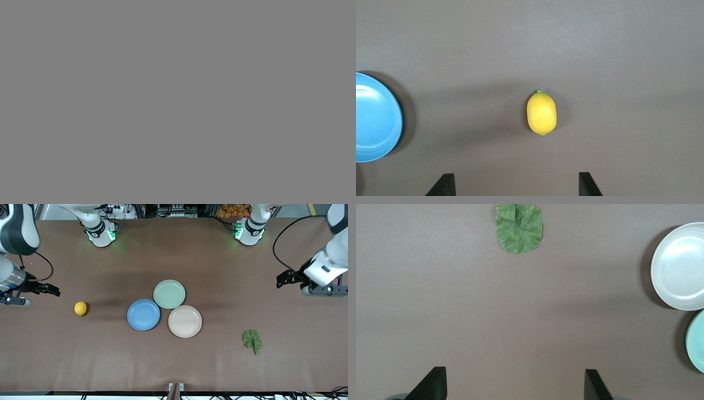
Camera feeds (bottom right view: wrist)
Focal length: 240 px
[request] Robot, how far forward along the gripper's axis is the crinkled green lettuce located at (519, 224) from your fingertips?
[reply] 380 millimeters.
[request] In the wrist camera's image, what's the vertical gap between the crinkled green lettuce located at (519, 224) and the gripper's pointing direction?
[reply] Offset is 179 millimeters up.
